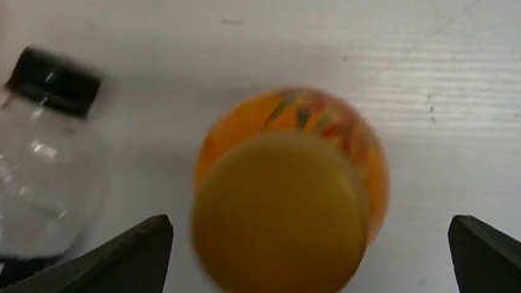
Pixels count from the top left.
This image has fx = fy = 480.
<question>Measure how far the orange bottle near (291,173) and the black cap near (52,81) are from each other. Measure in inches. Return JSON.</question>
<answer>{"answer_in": 5}</answer>
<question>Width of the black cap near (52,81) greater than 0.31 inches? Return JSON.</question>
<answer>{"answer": true}</answer>
